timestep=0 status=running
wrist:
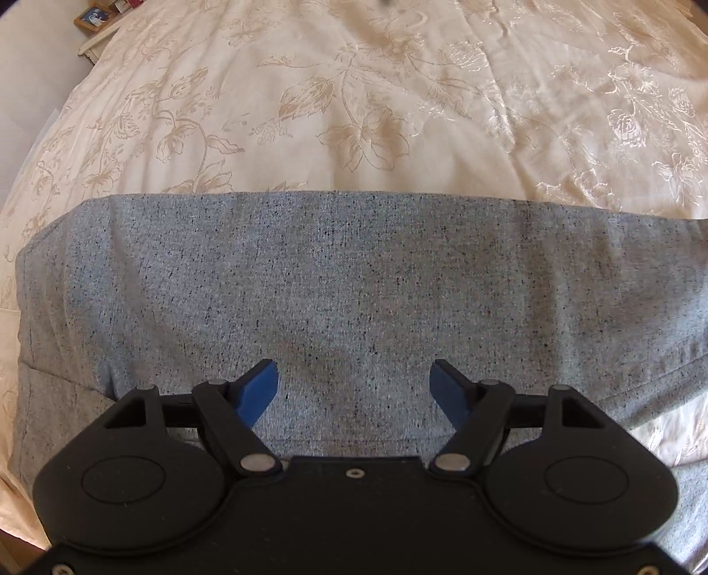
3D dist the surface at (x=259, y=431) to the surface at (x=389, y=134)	9.0 inches
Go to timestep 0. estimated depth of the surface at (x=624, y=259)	7.1 inches
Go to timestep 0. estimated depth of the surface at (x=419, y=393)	7.0 inches
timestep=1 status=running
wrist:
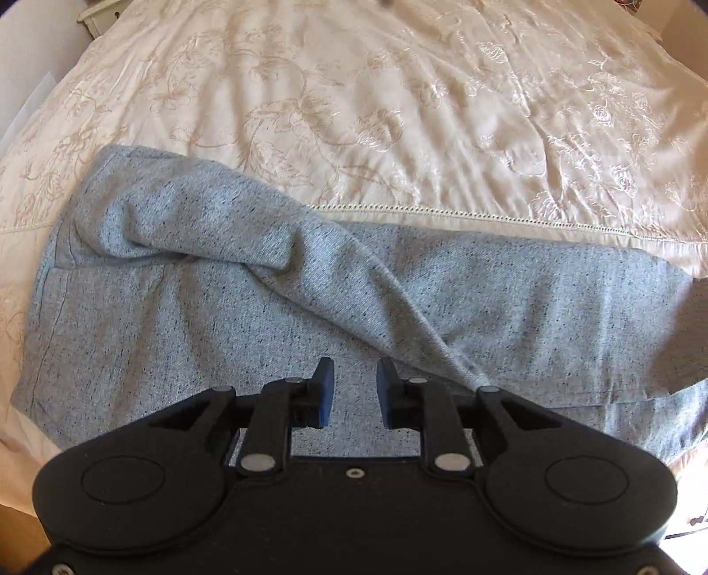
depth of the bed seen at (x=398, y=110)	11.6 inches
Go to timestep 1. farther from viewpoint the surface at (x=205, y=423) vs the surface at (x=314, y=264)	the surface at (x=314, y=264)
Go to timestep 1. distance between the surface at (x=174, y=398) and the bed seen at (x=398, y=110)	12.9 inches
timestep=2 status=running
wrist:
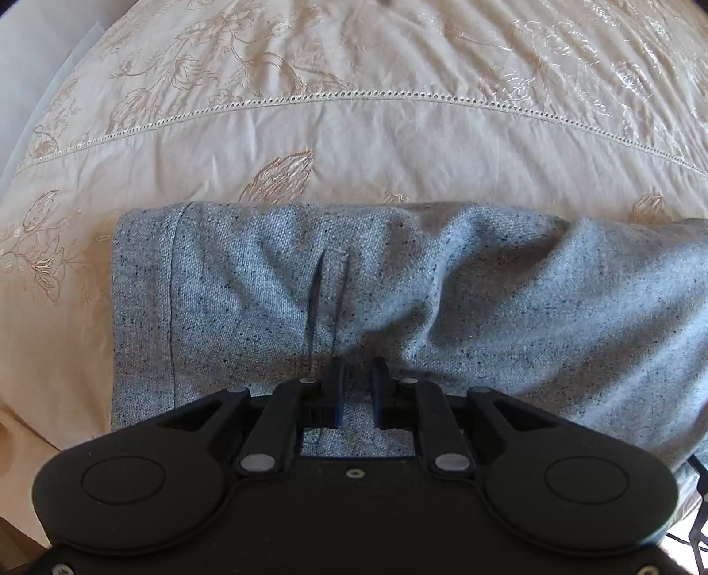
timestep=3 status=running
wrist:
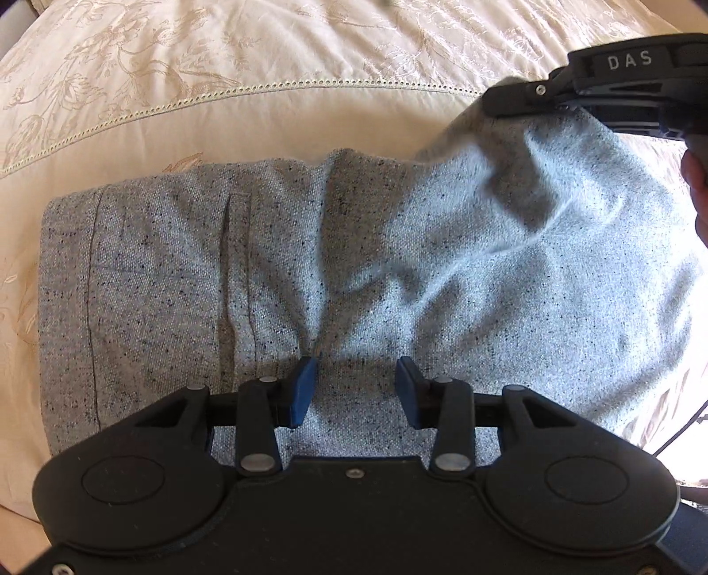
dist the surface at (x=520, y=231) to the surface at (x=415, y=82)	5.7 inches
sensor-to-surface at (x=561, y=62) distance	9.9 inches
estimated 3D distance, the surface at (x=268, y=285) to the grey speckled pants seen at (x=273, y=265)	0.3 inches
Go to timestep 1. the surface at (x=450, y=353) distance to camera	8.4 inches
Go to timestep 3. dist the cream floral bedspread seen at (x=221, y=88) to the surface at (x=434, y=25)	7.8 inches
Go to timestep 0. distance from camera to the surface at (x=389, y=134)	9.2 inches
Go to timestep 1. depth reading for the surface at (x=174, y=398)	8.1 inches
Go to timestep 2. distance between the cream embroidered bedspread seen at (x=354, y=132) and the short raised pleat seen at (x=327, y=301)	4.5 inches
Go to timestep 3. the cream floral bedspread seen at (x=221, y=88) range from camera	7.0 inches
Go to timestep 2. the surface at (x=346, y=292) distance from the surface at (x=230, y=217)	2.4 inches
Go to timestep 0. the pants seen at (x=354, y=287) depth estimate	7.9 inches
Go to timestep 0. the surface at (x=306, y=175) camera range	9.1 inches
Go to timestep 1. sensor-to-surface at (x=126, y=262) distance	9.1 inches
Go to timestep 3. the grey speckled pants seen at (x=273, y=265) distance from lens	5.1 inches
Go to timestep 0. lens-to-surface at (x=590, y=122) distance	8.7 inches
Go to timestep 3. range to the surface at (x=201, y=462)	2.1 inches
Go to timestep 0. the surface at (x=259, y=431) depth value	7.1 inches
